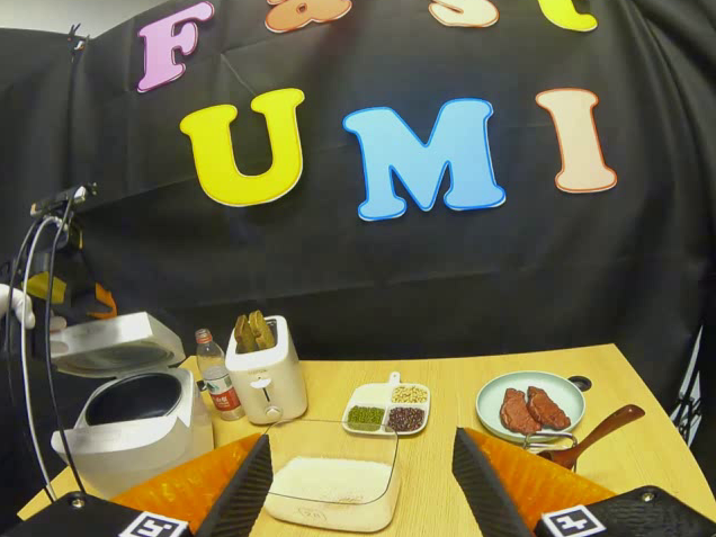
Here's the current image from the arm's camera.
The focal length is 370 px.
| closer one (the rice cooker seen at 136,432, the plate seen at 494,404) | The rice cooker |
